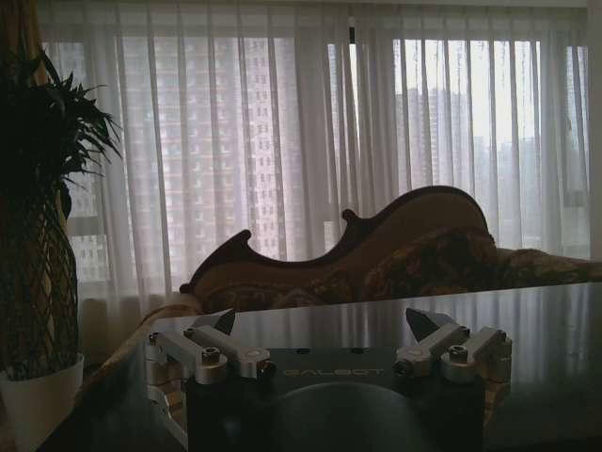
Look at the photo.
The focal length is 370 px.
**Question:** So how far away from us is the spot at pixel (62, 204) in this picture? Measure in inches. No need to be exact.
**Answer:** 72

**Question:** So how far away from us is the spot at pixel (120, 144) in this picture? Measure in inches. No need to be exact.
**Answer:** 93

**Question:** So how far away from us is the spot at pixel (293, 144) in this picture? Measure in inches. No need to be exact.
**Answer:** 99

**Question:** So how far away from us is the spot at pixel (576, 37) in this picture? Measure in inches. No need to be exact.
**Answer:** 110

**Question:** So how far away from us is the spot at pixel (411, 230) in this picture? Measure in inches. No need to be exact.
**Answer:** 78

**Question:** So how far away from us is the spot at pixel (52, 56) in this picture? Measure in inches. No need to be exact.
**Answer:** 90

